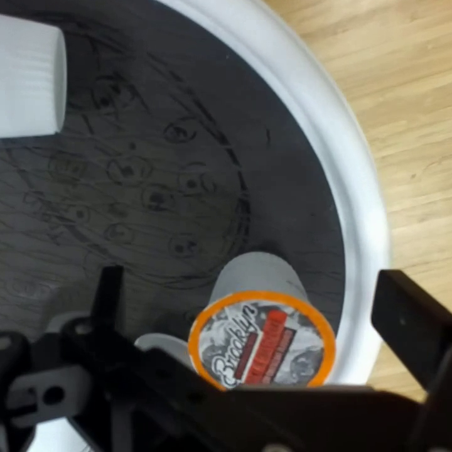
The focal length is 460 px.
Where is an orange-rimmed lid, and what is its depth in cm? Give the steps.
Position in the image: (262, 339)
Opposite edges: (188, 342), (334, 336)
Apparent size = √((334 − 188)² + (342 − 336)²) = 146 px
True size ≈ 5.0 cm
Distance from the camera = focal length × true size ÷ apparent size = 460 × 5.0 ÷ 146 = 15.8 cm
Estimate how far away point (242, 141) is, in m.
0.176
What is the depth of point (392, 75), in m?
0.319
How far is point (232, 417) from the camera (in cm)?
7.7
